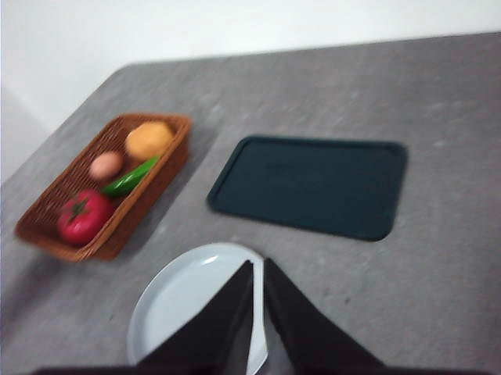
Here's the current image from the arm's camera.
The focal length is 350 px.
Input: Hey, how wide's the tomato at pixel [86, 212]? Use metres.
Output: roughly 0.078 metres
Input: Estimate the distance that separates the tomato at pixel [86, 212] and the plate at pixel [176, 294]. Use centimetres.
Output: It's about 17.4 centimetres.
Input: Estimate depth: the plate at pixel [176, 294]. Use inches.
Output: It's about 17.6 inches away.
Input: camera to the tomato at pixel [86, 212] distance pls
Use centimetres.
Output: 49.2 centimetres, roughly.
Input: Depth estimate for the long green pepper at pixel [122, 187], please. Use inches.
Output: Close to 22.8 inches.
